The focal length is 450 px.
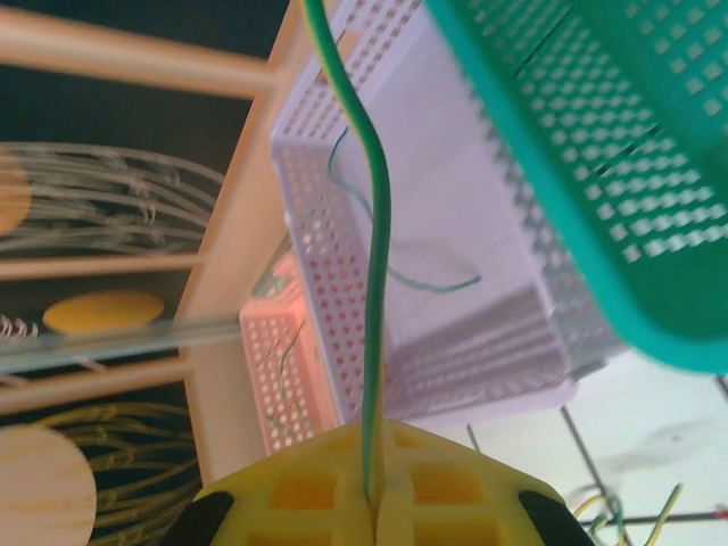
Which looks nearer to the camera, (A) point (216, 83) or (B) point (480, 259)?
(B) point (480, 259)

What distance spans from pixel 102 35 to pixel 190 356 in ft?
2.165

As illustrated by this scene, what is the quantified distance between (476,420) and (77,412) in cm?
75.2

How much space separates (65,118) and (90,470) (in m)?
0.596

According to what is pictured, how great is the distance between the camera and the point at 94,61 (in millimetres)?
360

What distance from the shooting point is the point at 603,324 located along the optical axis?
0.838 feet

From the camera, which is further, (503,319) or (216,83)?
(216,83)

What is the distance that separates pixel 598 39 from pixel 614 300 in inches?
6.98

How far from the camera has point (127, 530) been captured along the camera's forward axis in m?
0.717

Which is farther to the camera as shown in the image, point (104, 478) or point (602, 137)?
point (104, 478)

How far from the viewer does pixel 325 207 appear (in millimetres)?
492

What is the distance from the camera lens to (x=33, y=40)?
0.331m

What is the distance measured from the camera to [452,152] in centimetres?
37.9

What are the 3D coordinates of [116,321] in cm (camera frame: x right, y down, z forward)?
(-44.1, 7.8, 79.6)

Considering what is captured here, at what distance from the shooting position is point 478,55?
0.725 feet

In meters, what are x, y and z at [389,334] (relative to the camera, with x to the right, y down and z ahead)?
(0.027, 0.060, 0.471)

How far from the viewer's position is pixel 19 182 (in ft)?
1.462

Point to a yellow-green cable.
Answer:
(380, 249)
